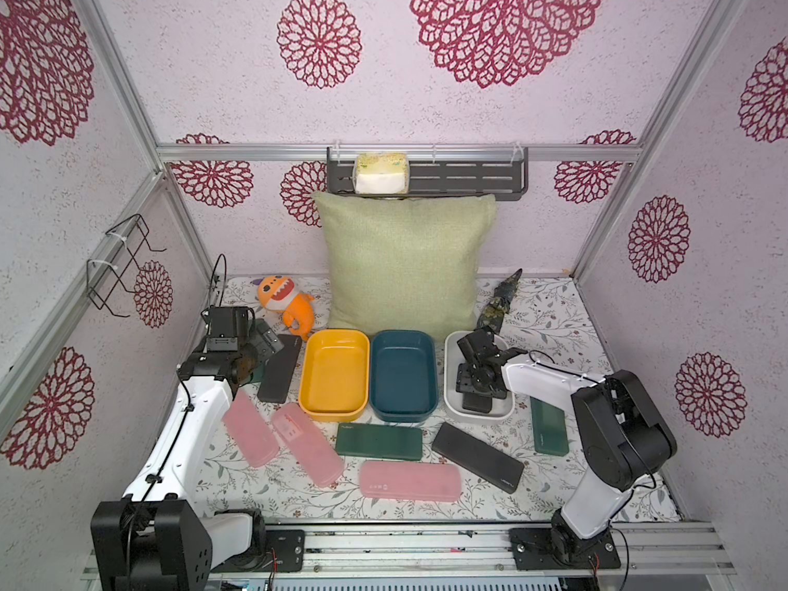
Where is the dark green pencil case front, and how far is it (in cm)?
(396, 441), 89.2 cm
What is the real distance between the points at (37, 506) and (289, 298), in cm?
65.8
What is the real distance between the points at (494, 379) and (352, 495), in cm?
39.8
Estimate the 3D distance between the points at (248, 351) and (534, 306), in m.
0.850
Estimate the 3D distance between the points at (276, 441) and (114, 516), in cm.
52.2
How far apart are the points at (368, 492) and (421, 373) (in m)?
0.325
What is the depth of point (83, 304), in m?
0.700
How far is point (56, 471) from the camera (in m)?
0.680
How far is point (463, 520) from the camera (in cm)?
79.6
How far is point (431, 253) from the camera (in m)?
0.896
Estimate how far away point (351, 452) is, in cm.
87.5
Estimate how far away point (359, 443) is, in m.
0.895
